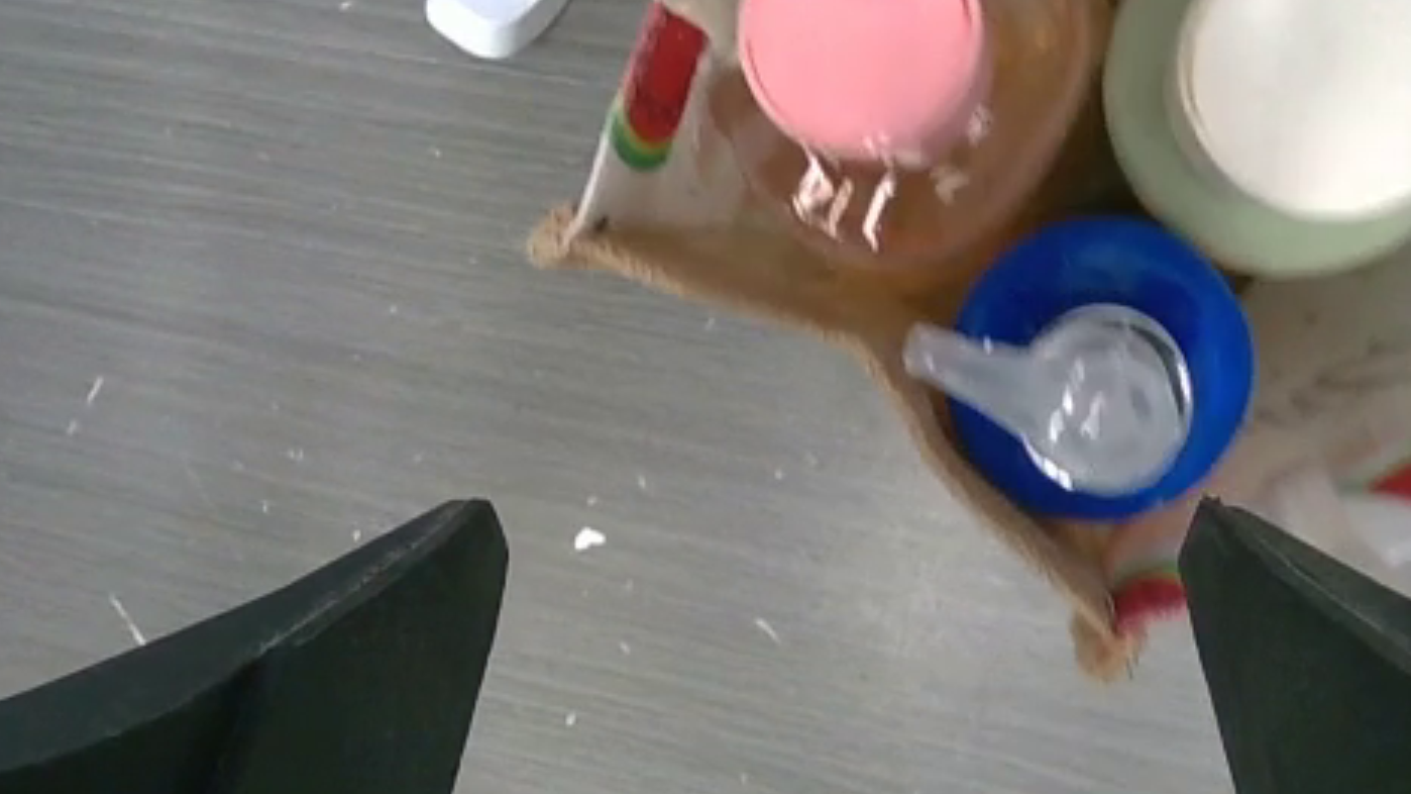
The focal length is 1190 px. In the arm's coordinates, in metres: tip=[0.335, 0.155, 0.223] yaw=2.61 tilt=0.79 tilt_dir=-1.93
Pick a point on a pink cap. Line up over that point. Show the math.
Pink cap: pixel (861, 31)
Going straight down, the gripper lands at: (897, 454)
Error right in the image ≈ 0.002 m
Error up in the image ≈ 0.060 m
Image right, in the arm's axes = (cos(yaw), sin(yaw)) = (cos(2.61), sin(2.61)) = (-0.862, 0.507)
Image up, in the arm's axes = (-sin(yaw), cos(yaw)) = (-0.507, -0.862)
Move = error right * image right + error up * image up = 0.002 * (-0.862, 0.507) + 0.060 * (-0.507, -0.862) = (-0.032, -0.051) m
Target = tip + move = (0.335, 0.155) + (-0.032, -0.051) = (0.303, 0.104) m
Length of the move = sqrt((-0.032)^2 + (-0.051)^2) = 0.060 m
Lined up already (within 0.02 m)? 0.060 >= 0.02, so no
